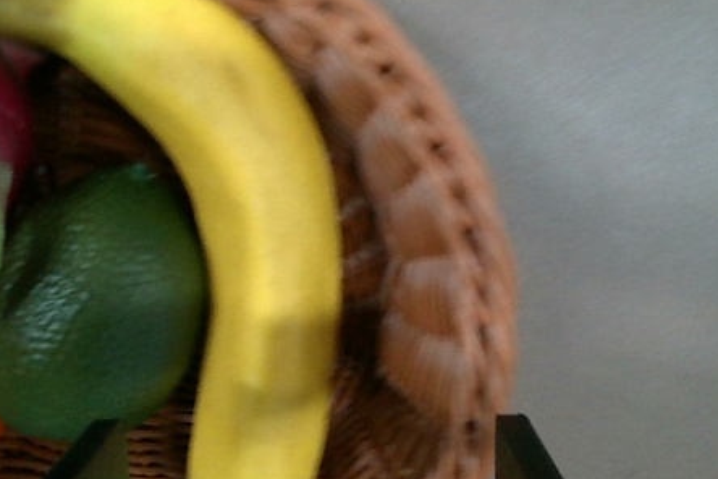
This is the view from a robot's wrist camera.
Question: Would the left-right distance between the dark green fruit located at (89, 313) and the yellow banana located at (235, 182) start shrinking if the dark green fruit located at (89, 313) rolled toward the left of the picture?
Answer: No

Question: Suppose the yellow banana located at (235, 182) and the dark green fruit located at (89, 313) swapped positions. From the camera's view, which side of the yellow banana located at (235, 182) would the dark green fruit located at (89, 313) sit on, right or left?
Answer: Right

